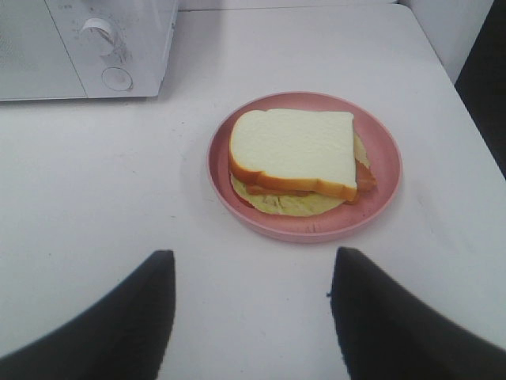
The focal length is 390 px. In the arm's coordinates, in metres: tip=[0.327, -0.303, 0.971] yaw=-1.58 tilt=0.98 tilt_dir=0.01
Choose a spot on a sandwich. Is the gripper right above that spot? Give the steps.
Sandwich: at (299, 162)
Spot straight below the gripper: below the image
Gap right in the image ≈ 0.047 m
Gap up in the image ≈ 0.194 m
Image right, in the arm's axes = (cos(yaw), sin(yaw)) = (cos(-1.58), sin(-1.58)) = (-0.009, -1.000)
Image up, in the arm's axes = (-sin(yaw), cos(yaw)) = (1.000, -0.009)
Move = gap right × image right + gap up × image up = 0.047 × (-0.009, -1.000) + 0.194 × (1.000, -0.009) = (0.194, -0.049) m
New position = tip + move = (0.327, -0.303) + (0.194, -0.049) = (0.521, -0.352) m
Distance to move = √(0.194² + (-0.049)²) = 0.200 m
Lined up (within 0.02 m)? 0.200 ≥ 0.02, so no
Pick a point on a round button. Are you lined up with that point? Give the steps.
Round button: at (116, 78)
Spot straight below the gripper: below the image
Gap right in the image ≈ -0.168 m
Gap up in the image ≈ 0.343 m
Image right, in the arm's axes = (cos(yaw), sin(yaw)) = (cos(-1.58), sin(-1.58)) = (-0.009, -1.000)
Image up, in the arm's axes = (-sin(yaw), cos(yaw)) = (1.000, -0.009)
Move = gap right × image right + gap up × image up = -0.168 × (-0.009, -1.000) + 0.343 × (1.000, -0.009) = (0.345, 0.165) m
New position = tip + move = (0.327, -0.303) + (0.345, 0.165) = (0.672, -0.138) m
Distance to move = √(0.345² + 0.165²) = 0.382 m
Lined up (within 0.02 m)? 0.382 ≥ 0.02, so no
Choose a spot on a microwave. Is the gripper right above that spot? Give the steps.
Microwave: at (66, 49)
Spot straight below the gripper: below the image
Gap right in the image ≈ -0.214 m
Gap up in the image ≈ 0.345 m
Image right, in the arm's axes = (cos(yaw), sin(yaw)) = (cos(-1.58), sin(-1.58)) = (-0.009, -1.000)
Image up, in the arm's axes = (-sin(yaw), cos(yaw)) = (1.000, -0.009)
Move = gap right × image right + gap up × image up = -0.214 × (-0.009, -1.000) + 0.345 × (1.000, -0.009) = (0.347, 0.211) m
New position = tip + move = (0.327, -0.303) + (0.347, 0.211) = (0.674, -0.092) m
Distance to move = √(0.347² + 0.211²) = 0.406 m
Lined up (within 0.02 m)? 0.406 ≥ 0.02, so no
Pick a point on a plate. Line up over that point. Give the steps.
Plate: at (336, 223)
Spot straight below the gripper: below the image
Gap right in the image ≈ 0.086 m
Gap up in the image ≈ 0.150 m
Image right, in the arm's axes = (cos(yaw), sin(yaw)) = (cos(-1.58), sin(-1.58)) = (-0.009, -1.000)
Image up, in the arm's axes = (-sin(yaw), cos(yaw)) = (1.000, -0.009)
Move = gap right × image right + gap up × image up = 0.086 × (-0.009, -1.000) + 0.150 × (1.000, -0.009) = (0.149, -0.087) m
New position = tip + move = (0.327, -0.303) + (0.149, -0.087) = (0.476, -0.390) m
Distance to move = √(0.149² + (-0.087)²) = 0.173 m
Lined up before the move (within 0.02 m)? 0.173 ≥ 0.02, so no
